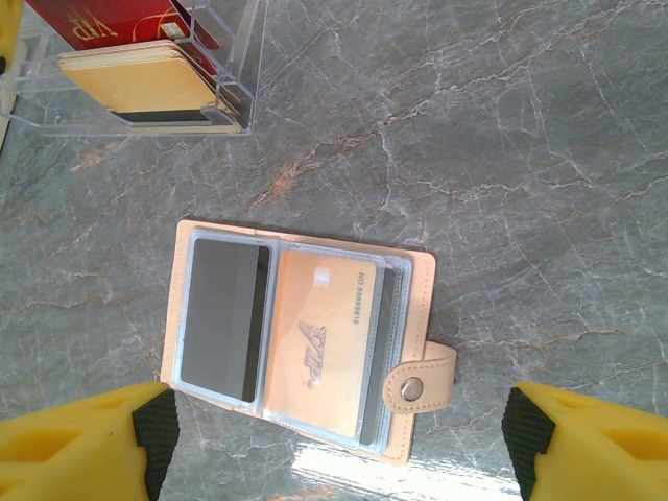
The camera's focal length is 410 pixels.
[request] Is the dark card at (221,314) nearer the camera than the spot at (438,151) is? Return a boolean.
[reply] False
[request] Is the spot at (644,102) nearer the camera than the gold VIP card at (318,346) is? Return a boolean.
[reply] True
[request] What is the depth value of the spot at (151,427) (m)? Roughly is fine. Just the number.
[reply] 0.08
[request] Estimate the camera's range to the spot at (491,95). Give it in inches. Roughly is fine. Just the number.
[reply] 7
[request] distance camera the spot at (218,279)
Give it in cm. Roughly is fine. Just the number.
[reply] 23
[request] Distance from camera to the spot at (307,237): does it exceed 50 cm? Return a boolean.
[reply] False
